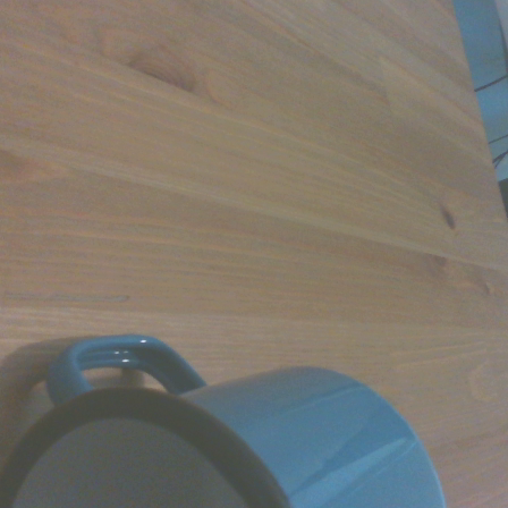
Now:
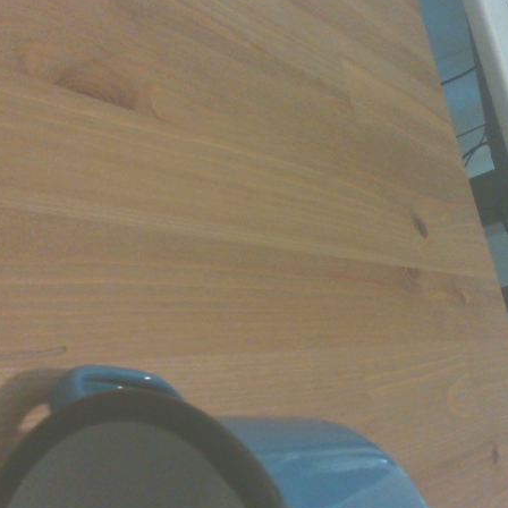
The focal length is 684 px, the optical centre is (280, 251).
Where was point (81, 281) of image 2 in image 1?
[145, 240]
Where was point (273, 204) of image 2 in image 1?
[313, 187]
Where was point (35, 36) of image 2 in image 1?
[111, 22]
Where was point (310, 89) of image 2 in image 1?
[348, 82]
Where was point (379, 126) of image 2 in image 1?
[412, 121]
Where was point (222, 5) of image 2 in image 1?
[272, 1]
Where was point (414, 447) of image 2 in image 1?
[436, 422]
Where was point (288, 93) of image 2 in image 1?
[329, 85]
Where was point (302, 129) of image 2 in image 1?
[340, 120]
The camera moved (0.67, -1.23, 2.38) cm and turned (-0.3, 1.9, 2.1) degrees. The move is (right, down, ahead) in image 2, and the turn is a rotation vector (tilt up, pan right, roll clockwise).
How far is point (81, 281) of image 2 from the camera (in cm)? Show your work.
Same point in image 1: (145, 240)
Lens distortion: small
Corrected for the turn = (145, 240) rotated by (0.3, -1.9, -2.1) degrees = (121, 242)
Parallax in x = 121 − 81 = 40 px
Pixels from centre = 121 − 280 = -159 px
Depth = (focal length × move right − pixels from centre × move ahead) / parallax = (684 × 0.67 − (-159) × 2.38) / 40 = (458.28 − (-378.42)) / 40 = 836.7 / 40 = 20.9 cm
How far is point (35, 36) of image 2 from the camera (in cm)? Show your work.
Same point in image 1: (111, 22)
Lens distortion: small
Corrected for the turn = (111, 22) rotated by (0.3, -1.9, -2.1) degrees = (78, 23)
Parallax in x = 78 − 35 = 43 px
Pixels from centre = 78 − 280 = -202 px
Depth = (focal length × move right − pixels from centre × move ahead) / parallax = (684 × 0.67 − (-202) × 2.38) / 43 = (458.28 − (-480.76)) / 43 = 939.04 / 43 = 21.8 cm
